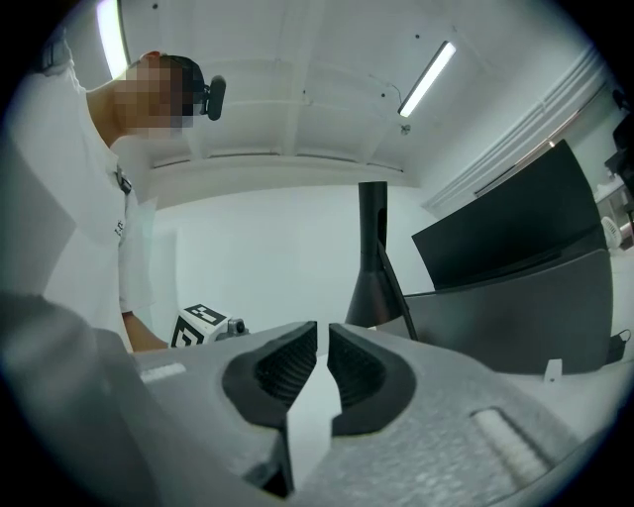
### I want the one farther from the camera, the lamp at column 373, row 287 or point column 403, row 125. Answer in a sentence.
Seen from the camera, of the lamp at column 373, row 287 and point column 403, row 125 the further one is point column 403, row 125.

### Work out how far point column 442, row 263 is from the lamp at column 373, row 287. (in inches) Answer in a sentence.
A string stretched from point column 442, row 263 to the lamp at column 373, row 287 would measure 17.0 in.

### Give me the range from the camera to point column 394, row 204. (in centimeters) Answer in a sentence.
From the viewpoint of this photo, point column 394, row 204 is 226.8 cm away.

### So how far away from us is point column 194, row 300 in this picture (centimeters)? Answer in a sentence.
The distance from the camera to point column 194, row 300 is 117.5 cm.

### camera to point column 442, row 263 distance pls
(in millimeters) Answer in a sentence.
The depth of point column 442, row 263 is 465 mm.

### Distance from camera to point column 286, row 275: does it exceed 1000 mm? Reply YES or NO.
YES

